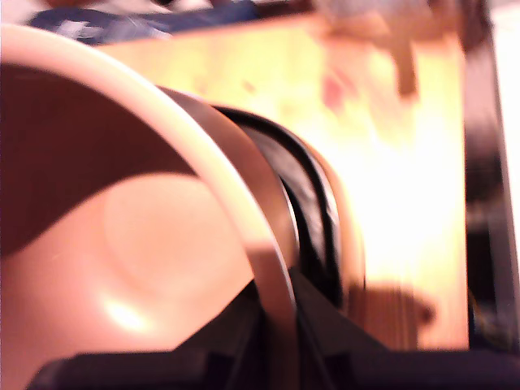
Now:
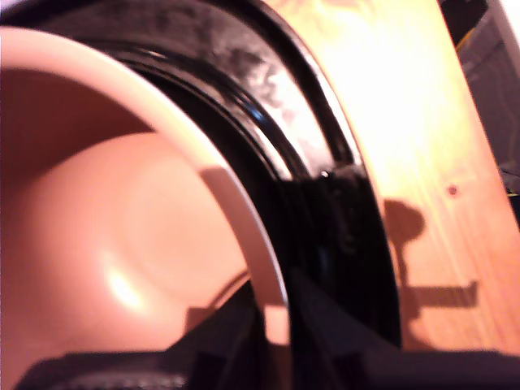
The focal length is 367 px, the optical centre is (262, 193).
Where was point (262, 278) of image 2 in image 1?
moved
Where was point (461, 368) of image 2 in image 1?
on the gripper
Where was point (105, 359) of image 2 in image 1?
on the gripper
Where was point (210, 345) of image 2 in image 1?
on the gripper
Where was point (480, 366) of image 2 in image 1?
on the gripper
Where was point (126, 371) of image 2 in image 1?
on the gripper
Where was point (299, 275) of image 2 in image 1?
on the gripper
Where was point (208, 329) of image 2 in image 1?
on the gripper
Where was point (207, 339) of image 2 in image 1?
on the gripper
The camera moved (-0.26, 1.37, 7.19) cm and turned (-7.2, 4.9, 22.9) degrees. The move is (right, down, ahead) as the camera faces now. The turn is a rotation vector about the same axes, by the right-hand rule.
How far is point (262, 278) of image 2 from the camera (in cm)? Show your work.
Same point in image 1: it moved, so can't triangulate
Depth ≈ 10.0 cm
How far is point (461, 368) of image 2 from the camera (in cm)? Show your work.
Same point in image 1: it moves with the camera, so can't triangulate
Depth ≈ 5.3 cm
